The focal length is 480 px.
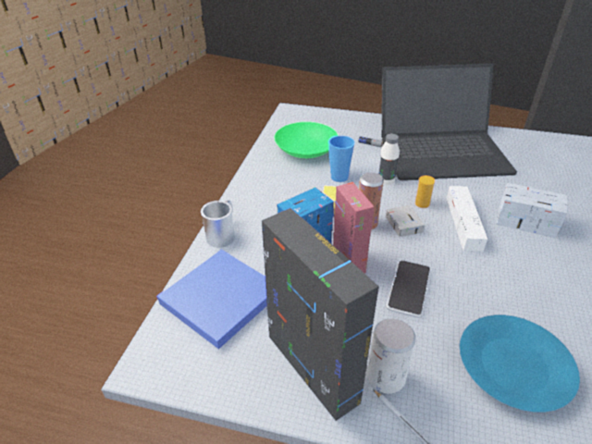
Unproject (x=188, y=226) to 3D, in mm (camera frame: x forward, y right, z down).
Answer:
(2604, -589, 23)

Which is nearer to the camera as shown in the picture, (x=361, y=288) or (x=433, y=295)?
(x=361, y=288)

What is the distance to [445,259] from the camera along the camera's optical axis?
1.045 m

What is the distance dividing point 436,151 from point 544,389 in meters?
0.750

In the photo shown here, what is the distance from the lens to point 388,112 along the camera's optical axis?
141.4 cm

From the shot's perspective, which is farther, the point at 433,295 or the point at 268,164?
the point at 268,164

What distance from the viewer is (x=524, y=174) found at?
1299mm

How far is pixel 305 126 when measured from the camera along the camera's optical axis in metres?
1.448

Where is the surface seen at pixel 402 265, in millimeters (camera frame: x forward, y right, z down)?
(1018, 228, 94)

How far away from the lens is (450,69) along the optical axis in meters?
1.391

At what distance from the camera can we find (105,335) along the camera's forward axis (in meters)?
2.045

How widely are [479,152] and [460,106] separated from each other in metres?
0.159

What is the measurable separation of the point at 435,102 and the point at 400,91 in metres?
0.110

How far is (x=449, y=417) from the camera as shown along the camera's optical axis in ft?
2.509

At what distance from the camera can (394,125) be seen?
4.680 ft

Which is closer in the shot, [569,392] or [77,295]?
[569,392]

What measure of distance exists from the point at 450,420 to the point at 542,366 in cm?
20.7
